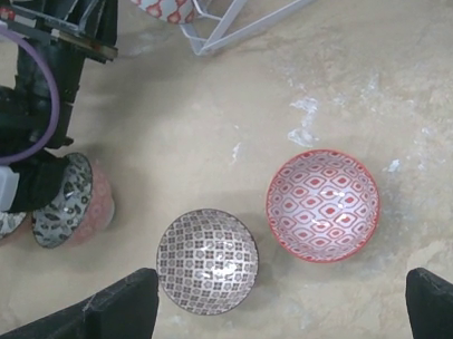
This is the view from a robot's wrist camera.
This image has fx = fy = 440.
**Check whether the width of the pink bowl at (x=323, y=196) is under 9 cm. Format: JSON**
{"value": false}

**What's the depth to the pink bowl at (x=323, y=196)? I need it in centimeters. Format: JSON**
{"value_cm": 49.9}

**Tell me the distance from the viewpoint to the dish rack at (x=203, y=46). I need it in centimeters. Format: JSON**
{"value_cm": 53.0}

